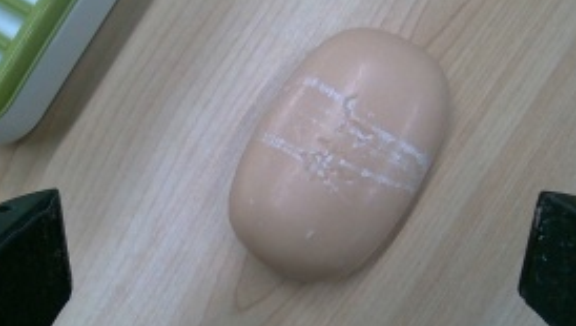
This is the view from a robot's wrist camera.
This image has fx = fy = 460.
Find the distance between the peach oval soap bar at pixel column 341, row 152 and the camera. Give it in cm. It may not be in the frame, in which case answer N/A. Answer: 15.1 cm
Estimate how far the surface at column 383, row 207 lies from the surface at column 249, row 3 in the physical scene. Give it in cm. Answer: 10.3 cm
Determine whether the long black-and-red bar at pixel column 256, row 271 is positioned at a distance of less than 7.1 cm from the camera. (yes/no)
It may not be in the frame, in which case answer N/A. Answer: N/A
